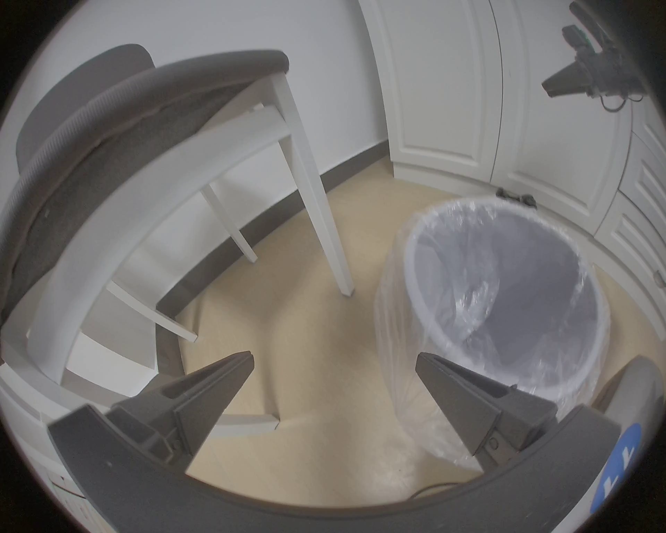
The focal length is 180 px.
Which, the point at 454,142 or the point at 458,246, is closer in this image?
the point at 458,246

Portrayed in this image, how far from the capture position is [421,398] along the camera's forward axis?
0.815 feet

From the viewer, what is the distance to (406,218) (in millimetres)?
555

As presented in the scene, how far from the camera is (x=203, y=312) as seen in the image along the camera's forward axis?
20.36 inches

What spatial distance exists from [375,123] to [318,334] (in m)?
1.027

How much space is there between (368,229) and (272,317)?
1.269ft

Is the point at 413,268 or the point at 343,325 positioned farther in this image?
the point at 343,325

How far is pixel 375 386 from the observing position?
0.285 m

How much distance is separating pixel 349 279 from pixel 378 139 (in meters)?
0.896

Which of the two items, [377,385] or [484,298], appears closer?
[484,298]

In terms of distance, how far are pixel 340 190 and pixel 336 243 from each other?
0.570 meters

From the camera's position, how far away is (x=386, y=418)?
24.3 centimetres

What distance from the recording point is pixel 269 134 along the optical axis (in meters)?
0.148

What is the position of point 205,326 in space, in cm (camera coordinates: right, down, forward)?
(-39.8, 18.6, 47.5)

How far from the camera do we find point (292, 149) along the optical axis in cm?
18.2

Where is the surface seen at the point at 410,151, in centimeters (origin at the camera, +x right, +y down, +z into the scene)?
(29.8, -44.0, 57.8)

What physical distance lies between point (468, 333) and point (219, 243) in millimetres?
718

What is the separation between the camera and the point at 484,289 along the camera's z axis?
0.243 m

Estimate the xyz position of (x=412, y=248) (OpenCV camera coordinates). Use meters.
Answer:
(0.077, -0.018, 0.162)

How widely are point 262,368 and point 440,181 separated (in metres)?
0.832

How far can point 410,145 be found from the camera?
1.847 feet

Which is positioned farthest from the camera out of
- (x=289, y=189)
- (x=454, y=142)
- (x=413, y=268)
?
(x=289, y=189)

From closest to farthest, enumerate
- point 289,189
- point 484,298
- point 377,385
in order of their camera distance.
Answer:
point 484,298, point 377,385, point 289,189
